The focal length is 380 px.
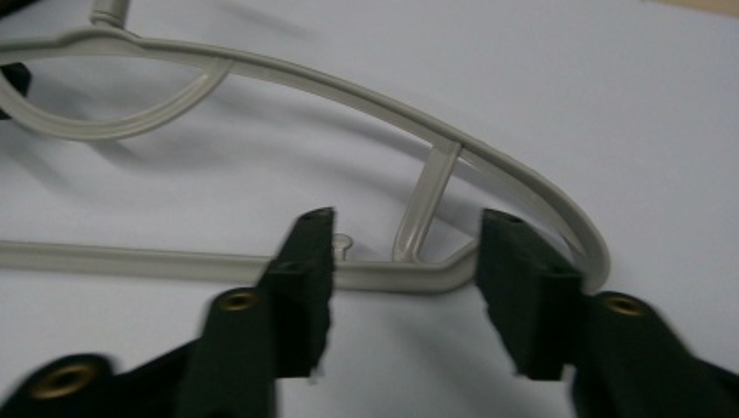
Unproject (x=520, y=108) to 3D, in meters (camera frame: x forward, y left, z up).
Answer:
(0.194, -0.078, 0.051)

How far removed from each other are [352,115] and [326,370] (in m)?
0.127

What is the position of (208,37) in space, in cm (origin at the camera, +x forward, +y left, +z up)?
(25.7, 11.0, 11.7)

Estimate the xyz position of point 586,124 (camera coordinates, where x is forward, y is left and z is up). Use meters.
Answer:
(0.184, -0.106, 0.041)

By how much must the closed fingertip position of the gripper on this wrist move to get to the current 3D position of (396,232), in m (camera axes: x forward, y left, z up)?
(0.046, -0.003, -0.003)

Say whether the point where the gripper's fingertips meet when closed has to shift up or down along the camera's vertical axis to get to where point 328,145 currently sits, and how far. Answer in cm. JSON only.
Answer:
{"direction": "up", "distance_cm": 3.8}

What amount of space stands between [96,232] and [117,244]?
0.048 ft

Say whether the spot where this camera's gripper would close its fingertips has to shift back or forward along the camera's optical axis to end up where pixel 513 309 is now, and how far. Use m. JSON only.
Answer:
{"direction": "back", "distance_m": 0.033}

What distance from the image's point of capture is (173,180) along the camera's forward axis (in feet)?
0.605

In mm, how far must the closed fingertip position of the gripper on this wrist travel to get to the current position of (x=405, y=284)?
38

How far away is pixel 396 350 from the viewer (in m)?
0.131

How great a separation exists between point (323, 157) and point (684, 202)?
15.7cm

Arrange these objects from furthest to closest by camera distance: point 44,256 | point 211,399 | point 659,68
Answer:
1. point 659,68
2. point 44,256
3. point 211,399

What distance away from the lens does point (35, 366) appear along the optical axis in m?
0.138

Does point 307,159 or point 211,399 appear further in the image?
point 307,159

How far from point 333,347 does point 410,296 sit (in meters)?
0.033

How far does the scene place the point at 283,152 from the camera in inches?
7.46

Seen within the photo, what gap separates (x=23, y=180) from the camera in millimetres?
193

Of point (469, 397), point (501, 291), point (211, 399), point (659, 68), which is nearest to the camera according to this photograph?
point (211, 399)

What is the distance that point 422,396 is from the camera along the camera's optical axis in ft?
0.399

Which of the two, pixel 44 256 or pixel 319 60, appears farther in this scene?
pixel 319 60

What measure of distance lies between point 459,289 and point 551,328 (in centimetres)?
7.1

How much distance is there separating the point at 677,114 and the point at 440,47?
0.419 ft

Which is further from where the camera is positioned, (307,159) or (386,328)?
(307,159)

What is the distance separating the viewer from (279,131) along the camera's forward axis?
198 mm

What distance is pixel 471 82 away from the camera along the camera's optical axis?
0.686ft

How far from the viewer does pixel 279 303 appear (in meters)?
0.071
